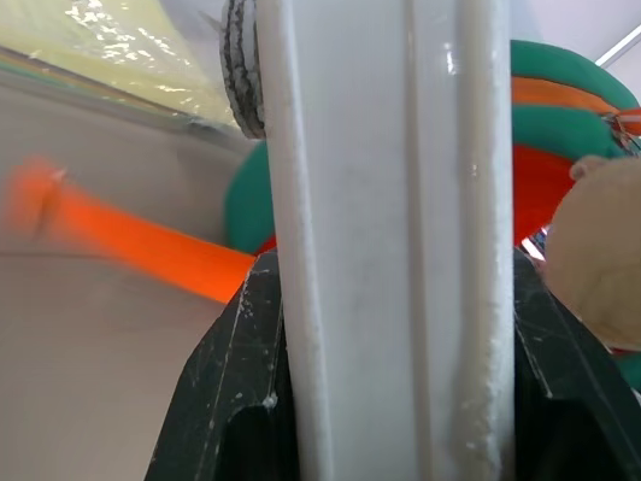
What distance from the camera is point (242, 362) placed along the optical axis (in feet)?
0.20

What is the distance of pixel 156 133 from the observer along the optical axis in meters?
0.36

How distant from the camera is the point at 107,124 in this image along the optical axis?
12.97 inches

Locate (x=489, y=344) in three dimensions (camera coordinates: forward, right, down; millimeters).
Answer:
(57, 20, 12)

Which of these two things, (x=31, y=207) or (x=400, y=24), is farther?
(x=31, y=207)

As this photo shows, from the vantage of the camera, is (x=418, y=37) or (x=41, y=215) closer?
(x=418, y=37)

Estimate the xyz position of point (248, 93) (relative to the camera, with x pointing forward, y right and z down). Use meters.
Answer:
(0.068, -0.010, -0.021)

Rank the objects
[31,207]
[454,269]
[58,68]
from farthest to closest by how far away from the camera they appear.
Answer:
[58,68] → [31,207] → [454,269]

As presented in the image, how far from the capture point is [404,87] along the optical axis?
0.06 m

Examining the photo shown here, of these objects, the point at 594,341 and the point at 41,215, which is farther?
the point at 41,215

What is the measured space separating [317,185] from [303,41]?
0.02m

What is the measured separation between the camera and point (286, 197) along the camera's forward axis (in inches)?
2.37

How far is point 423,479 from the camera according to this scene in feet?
0.20

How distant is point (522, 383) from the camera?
2.30 inches

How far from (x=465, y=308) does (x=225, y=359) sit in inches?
1.22

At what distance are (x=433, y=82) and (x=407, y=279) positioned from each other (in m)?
0.02

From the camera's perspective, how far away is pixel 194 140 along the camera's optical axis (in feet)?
1.30

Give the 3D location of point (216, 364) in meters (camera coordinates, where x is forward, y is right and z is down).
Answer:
(0.062, -0.013, 0.016)

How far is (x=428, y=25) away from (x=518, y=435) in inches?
2.06

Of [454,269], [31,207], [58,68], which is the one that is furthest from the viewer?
[58,68]

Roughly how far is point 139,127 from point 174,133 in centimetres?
3.2

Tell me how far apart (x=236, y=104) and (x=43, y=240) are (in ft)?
0.65

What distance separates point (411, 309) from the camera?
58mm
